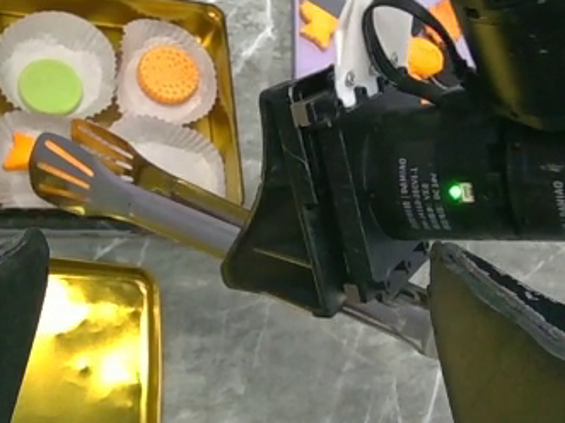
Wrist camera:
Of the two sideways gaps around the orange cookie at (x=168, y=74), is the gap to the left border the smaller one?
Options: no | yes
Answer: yes
An arrow drawn on the photo from the lime green cookie at (x=50, y=87) to the orange cookie at (x=168, y=74) points which way horizontally, left or right?
Options: right | left
Answer: right
Pushing the lime green cookie at (x=50, y=87) leftward: does that bring it nearer the image centre?
Options: no | yes
Answer: no
